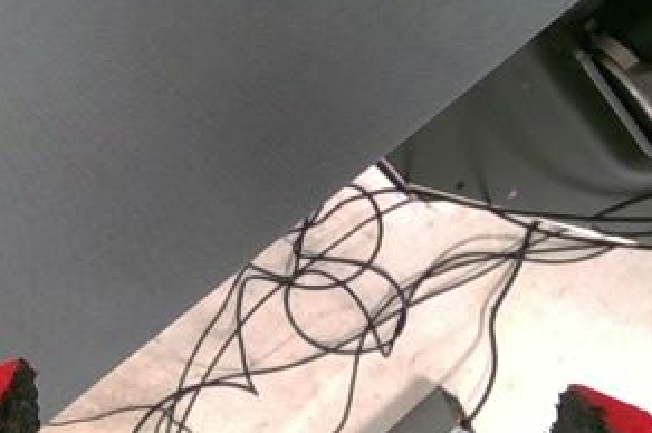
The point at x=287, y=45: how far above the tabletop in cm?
0 cm.
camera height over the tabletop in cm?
22 cm.
